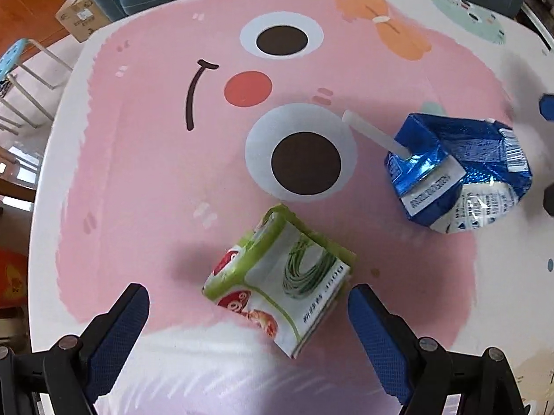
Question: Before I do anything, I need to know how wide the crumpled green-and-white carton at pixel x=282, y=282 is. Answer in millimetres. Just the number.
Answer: 55

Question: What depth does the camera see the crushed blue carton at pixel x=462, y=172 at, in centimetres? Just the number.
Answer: 10.0

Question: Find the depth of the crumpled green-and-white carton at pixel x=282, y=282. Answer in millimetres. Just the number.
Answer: 122

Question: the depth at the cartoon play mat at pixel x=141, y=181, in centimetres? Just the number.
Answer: 17.1

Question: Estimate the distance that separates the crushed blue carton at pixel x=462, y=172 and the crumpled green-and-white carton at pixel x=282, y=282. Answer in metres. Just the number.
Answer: 0.105

